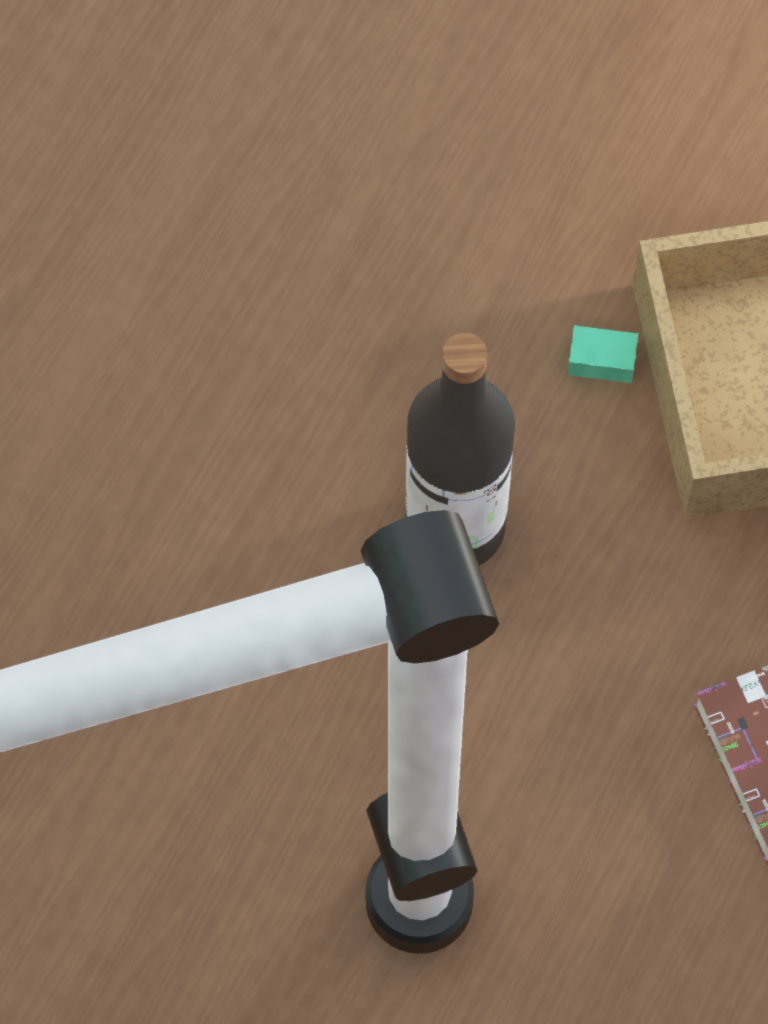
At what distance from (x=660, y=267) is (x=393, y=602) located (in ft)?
2.55

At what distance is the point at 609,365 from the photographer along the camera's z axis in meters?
2.50

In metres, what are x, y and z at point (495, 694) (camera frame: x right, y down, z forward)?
(0.083, 0.135, 2.424)

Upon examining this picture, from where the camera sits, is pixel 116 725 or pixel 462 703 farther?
pixel 116 725

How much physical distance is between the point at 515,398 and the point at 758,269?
0.22 metres

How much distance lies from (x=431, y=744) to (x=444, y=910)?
0.39 m

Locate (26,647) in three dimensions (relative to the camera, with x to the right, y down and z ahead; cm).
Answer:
(-26.6, 10.1, 243.7)

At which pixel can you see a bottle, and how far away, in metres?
(462, 446), 2.273 metres

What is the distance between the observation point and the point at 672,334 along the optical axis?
2.46 metres

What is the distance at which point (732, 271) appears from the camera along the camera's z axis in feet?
8.32

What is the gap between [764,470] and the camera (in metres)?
2.42

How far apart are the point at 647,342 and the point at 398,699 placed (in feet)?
2.26

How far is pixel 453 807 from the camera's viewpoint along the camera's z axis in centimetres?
211.5

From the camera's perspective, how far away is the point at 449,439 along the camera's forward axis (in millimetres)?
2270

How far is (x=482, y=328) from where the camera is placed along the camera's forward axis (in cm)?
254.0

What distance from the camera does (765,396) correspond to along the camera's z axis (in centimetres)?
251.5

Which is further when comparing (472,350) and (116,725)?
(116,725)
